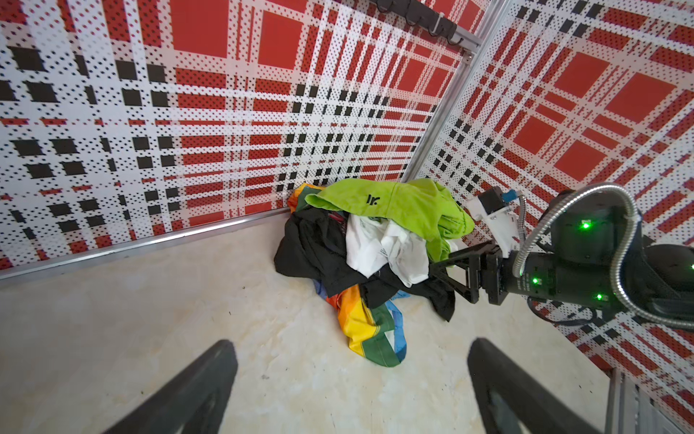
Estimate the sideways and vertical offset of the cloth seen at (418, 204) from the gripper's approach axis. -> Right: 145 mm and down: 124 mm
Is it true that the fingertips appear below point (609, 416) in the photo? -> No
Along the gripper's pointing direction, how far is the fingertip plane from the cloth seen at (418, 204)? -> 404 mm
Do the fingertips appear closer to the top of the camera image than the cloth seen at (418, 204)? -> No
